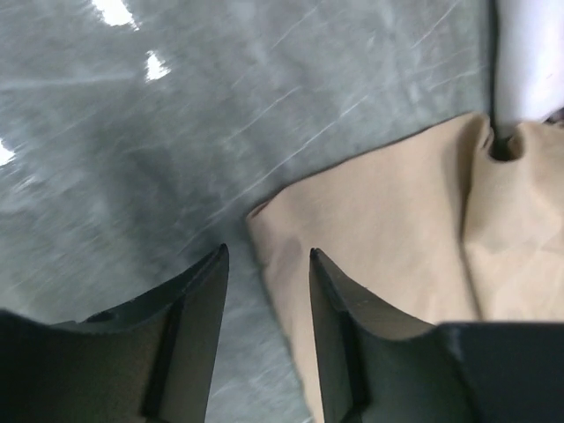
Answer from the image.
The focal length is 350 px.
How far forward until the jaws are level with the fabric at (x=390, y=213) (m)?
0.040

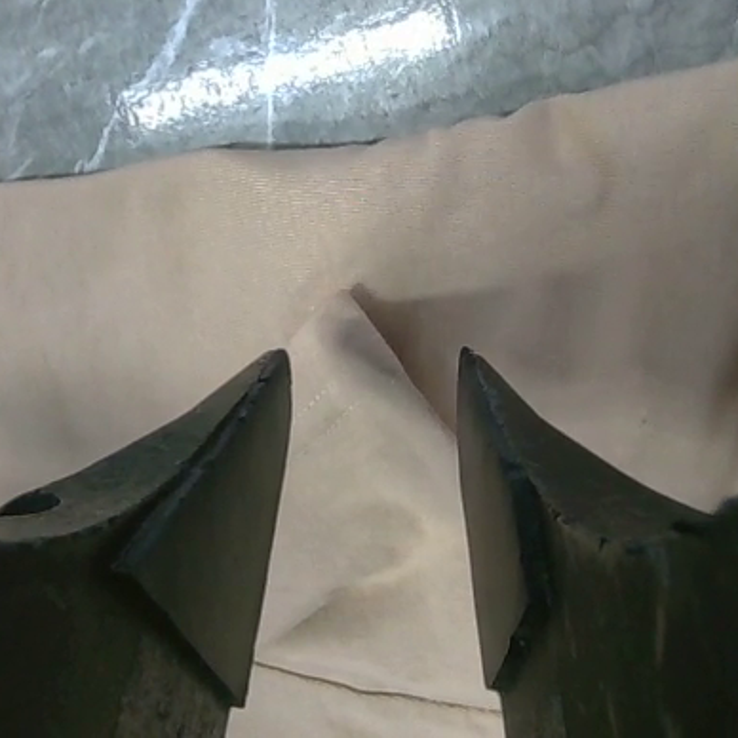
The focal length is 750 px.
How far forward until the jaws are level with the cloth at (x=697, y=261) (m)?
0.011

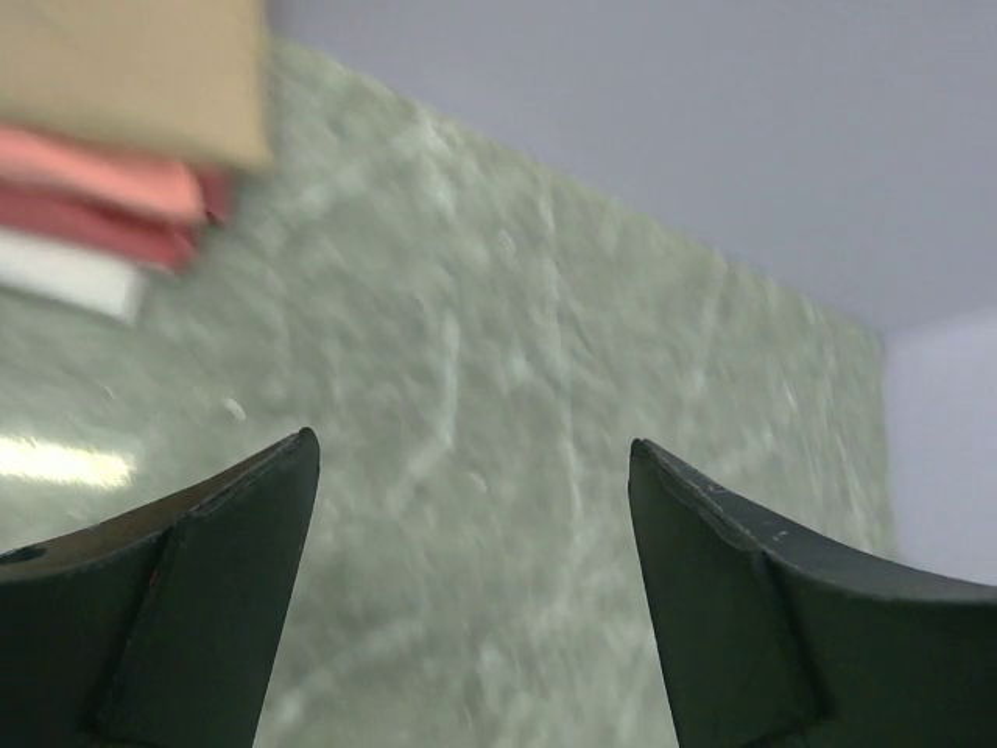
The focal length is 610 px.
How far forward until the jaws are level with the tan cloth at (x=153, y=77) (m)?
0.225

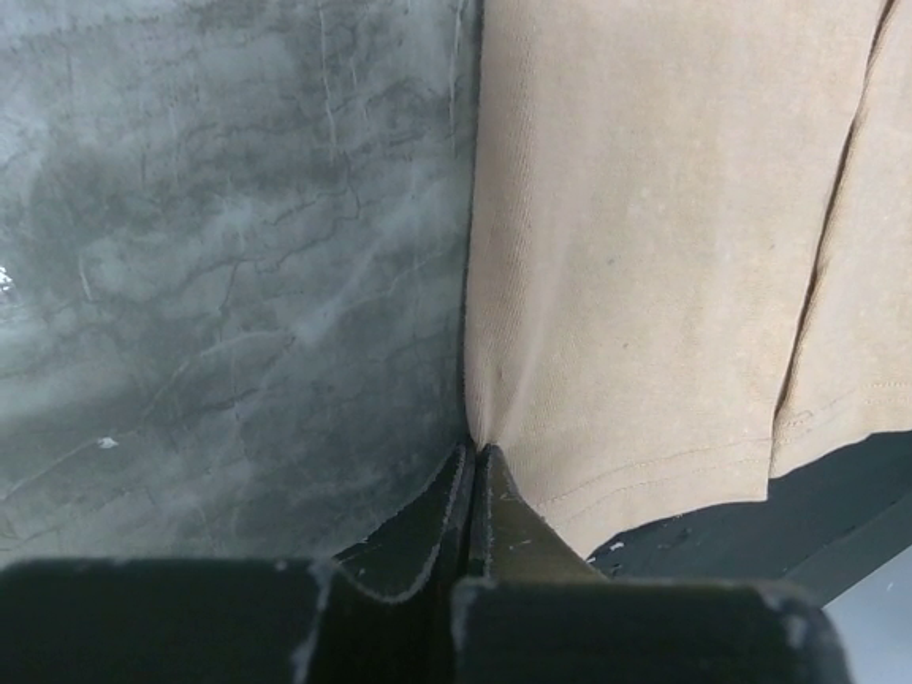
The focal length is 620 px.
How far forward until the jaws are level with the tan cloth at (x=662, y=138) (m)?
0.054

